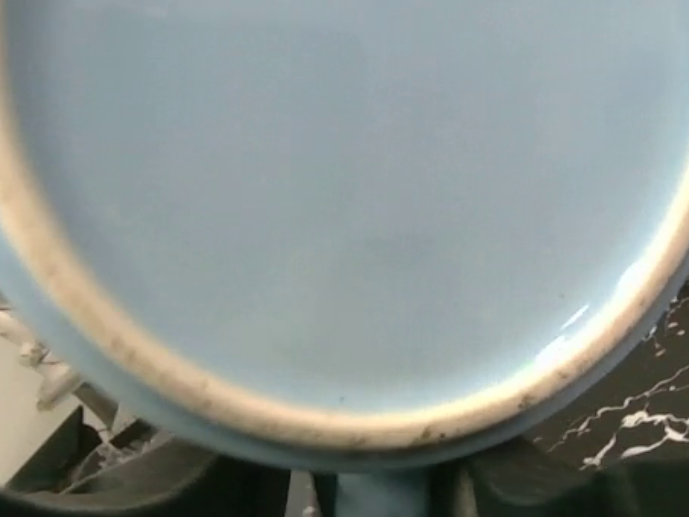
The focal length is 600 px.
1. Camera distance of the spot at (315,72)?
0.070 m
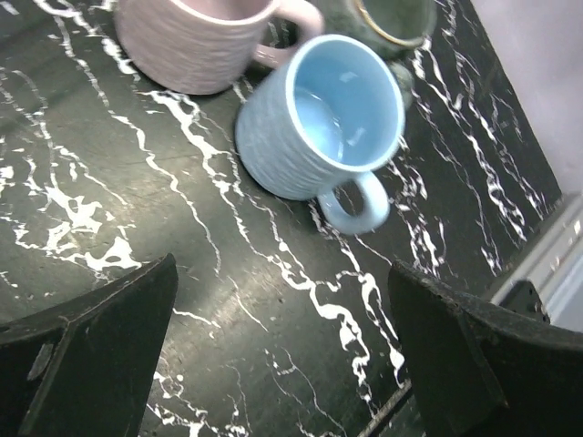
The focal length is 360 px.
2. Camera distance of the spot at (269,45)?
0.307 m
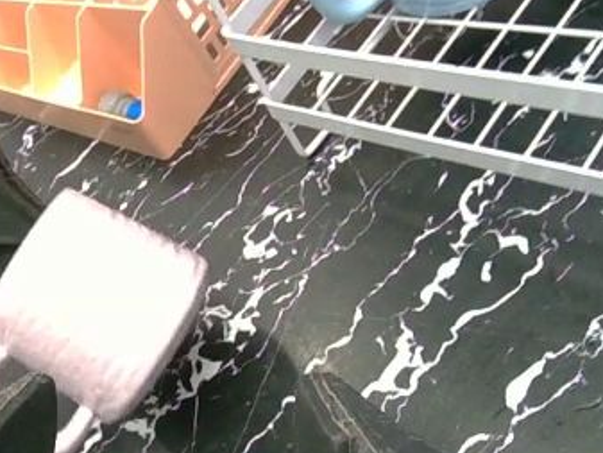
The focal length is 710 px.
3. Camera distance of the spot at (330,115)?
0.395 m
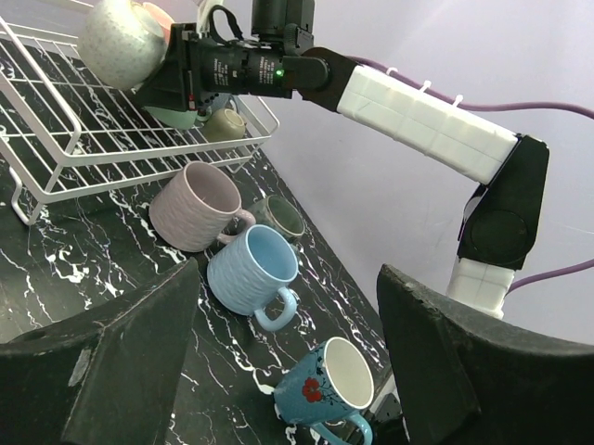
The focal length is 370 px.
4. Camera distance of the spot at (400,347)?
0.116 m
